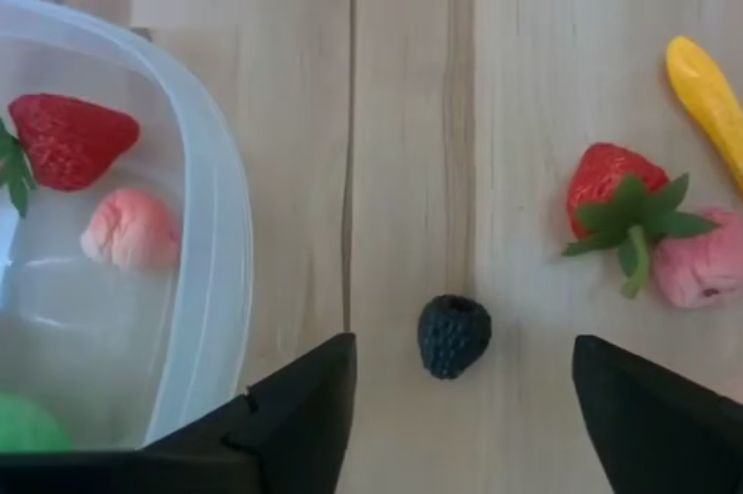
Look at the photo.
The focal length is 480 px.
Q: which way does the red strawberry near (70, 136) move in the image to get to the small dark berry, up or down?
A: down
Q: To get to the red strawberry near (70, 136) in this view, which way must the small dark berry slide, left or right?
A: left
